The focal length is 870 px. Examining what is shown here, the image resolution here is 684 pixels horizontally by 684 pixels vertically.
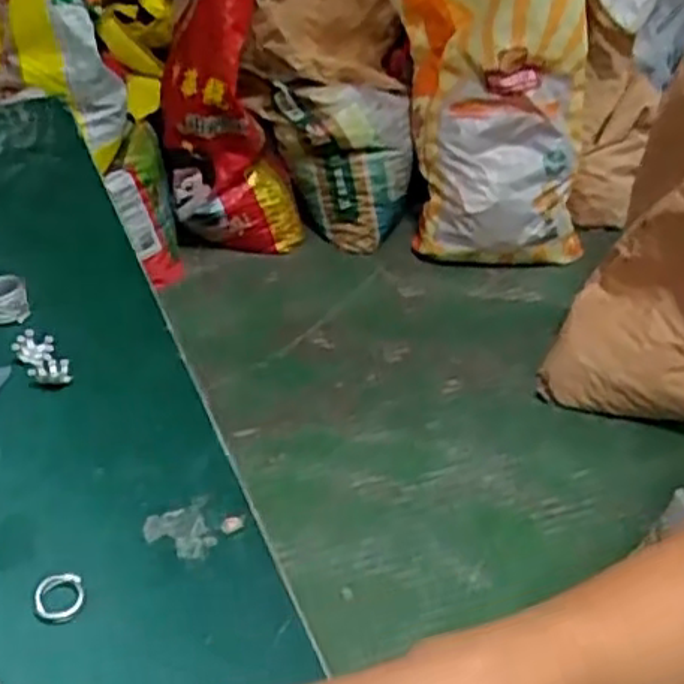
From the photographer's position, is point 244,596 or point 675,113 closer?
point 244,596

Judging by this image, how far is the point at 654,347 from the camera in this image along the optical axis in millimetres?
1452

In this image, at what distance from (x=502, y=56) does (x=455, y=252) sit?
39.7cm

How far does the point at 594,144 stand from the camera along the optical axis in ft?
6.067

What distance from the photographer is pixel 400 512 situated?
135.4 centimetres

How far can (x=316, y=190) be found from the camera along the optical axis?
74.64 inches

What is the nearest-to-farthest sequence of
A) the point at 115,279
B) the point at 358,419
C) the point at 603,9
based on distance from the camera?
the point at 115,279, the point at 358,419, the point at 603,9

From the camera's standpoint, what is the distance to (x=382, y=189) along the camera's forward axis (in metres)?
1.839

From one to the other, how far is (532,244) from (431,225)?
216 millimetres

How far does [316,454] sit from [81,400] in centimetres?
100.5

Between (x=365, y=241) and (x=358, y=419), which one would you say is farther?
(x=365, y=241)

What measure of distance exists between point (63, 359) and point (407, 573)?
0.897m

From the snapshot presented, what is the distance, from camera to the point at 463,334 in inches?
66.78

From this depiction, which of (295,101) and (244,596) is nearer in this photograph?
(244,596)

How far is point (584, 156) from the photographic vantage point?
1839mm

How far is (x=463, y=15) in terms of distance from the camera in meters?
1.680

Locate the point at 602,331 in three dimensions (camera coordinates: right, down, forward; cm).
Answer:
(43.9, -1.8, 150.2)

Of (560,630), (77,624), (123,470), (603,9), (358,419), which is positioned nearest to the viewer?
(560,630)

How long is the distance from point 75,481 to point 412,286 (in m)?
1.445

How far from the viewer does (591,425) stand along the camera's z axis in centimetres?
152.0

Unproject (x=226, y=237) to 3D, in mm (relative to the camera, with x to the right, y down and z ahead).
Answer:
(-251, -228, 1868)

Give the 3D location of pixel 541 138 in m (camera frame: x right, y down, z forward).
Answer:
(0.393, -0.404, 1.743)

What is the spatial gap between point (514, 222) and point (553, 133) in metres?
0.187
